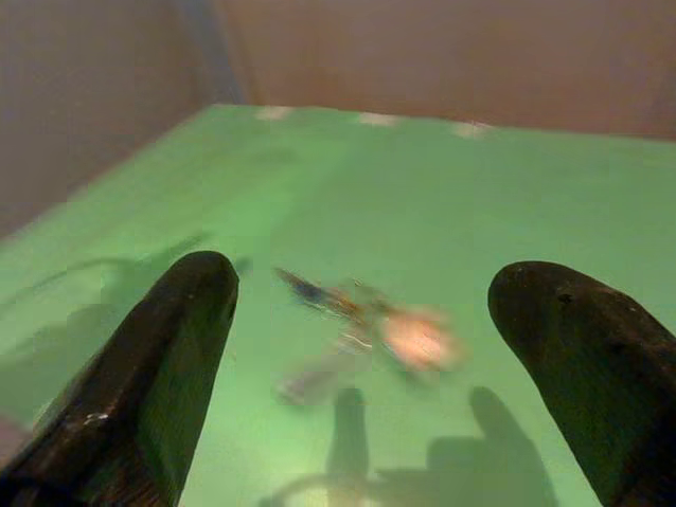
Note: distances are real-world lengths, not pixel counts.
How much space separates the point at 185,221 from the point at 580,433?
1.258ft

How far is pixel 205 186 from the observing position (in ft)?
1.472

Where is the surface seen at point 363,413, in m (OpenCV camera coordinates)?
(0.014, 0.091, 0.242)

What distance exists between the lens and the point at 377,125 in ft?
1.625

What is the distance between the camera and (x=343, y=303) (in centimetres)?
30.0

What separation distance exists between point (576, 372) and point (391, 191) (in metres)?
0.332

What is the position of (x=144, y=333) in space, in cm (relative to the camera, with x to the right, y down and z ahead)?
(-3.1, 1.3, 6.7)

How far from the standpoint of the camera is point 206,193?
17.28 inches

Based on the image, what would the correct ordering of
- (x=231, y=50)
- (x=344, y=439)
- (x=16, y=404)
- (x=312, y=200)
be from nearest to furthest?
1. (x=344, y=439)
2. (x=16, y=404)
3. (x=312, y=200)
4. (x=231, y=50)

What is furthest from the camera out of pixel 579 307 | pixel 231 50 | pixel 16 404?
pixel 231 50

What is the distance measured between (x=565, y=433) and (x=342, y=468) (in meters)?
0.166

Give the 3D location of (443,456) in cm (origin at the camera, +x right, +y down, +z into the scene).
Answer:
(5.4, 10.5, 22.0)

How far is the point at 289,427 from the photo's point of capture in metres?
0.241

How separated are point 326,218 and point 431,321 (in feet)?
0.471

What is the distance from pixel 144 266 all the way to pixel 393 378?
23.5 centimetres

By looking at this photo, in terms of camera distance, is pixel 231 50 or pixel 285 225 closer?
pixel 285 225

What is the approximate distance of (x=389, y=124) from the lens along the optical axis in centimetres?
49.4

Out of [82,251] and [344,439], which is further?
[82,251]

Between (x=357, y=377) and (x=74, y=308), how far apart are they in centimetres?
23.6

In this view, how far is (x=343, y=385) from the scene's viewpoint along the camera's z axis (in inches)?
10.02

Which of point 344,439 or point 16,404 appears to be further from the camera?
point 16,404

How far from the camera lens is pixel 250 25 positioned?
2.812 ft

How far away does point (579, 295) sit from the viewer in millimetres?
76
